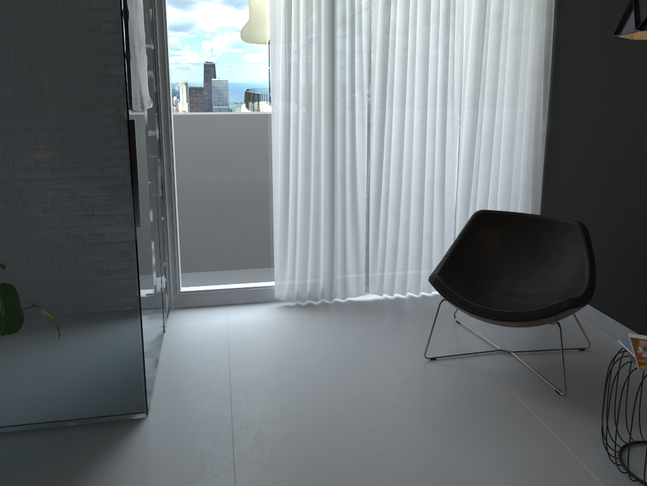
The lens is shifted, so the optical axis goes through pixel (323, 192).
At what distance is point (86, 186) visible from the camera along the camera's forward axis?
2187 millimetres

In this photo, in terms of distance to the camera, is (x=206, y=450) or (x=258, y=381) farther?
(x=258, y=381)

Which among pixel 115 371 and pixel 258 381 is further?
pixel 258 381

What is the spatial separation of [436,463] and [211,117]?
7.53 feet

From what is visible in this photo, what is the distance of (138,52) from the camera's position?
246 cm

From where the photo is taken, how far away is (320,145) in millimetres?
3467

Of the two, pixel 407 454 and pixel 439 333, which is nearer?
pixel 407 454

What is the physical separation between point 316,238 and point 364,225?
33 centimetres

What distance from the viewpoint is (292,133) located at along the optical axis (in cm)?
346

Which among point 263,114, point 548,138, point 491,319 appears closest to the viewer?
point 491,319

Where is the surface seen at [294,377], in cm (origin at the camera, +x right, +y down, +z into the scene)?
(-14, 90, 274)

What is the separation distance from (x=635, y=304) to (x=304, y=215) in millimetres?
1932

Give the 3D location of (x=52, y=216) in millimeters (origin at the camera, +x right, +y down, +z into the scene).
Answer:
(-1062, 90, 2184)

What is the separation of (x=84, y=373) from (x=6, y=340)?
33 centimetres

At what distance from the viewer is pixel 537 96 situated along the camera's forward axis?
3.69 m

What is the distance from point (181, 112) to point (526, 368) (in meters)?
2.42

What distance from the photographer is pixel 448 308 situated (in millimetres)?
3578

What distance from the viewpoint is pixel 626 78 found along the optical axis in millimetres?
3004

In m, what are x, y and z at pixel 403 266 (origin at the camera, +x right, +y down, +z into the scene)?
(0.53, 0.49, 3.73)

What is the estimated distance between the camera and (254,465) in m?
2.10

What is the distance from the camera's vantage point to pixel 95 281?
2.26 m

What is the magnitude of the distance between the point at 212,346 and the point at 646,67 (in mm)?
2713

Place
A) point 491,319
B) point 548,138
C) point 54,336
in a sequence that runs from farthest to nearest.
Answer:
point 548,138, point 491,319, point 54,336
